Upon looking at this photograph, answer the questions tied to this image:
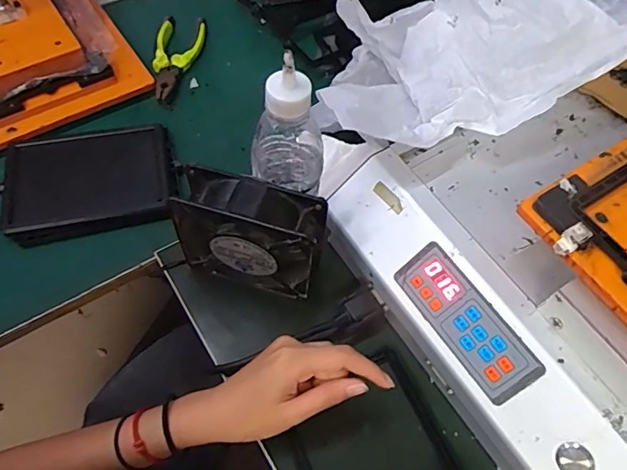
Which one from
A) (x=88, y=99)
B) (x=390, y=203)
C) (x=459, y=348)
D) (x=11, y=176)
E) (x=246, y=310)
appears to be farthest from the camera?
(x=88, y=99)

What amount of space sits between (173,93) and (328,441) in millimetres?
434

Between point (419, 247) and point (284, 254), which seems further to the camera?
point (284, 254)

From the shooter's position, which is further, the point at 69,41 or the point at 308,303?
the point at 69,41

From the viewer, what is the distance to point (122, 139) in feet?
1.788

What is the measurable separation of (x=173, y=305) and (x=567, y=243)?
0.476 meters

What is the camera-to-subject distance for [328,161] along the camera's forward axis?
0.530m

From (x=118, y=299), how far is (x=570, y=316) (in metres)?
1.107

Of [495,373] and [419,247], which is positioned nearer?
[495,373]

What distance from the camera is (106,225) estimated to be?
1.631ft

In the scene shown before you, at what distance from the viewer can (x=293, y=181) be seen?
15.97 inches

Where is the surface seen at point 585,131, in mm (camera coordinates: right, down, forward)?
(239, -91, 428)

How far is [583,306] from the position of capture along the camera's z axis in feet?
0.999

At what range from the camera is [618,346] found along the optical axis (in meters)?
0.293

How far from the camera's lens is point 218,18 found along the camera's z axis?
26.39 inches

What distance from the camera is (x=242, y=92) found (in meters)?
0.616

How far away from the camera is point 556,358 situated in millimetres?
322

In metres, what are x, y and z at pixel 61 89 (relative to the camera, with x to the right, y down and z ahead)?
(-0.289, -0.166, 0.556)

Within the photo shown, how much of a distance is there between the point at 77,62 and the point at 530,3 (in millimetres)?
472

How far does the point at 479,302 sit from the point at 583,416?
9.3 cm

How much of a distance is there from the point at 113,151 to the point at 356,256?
1.018ft

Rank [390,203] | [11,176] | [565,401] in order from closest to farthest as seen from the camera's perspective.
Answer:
[565,401] < [390,203] < [11,176]

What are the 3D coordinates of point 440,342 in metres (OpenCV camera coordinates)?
(0.094, 0.079, 0.358)
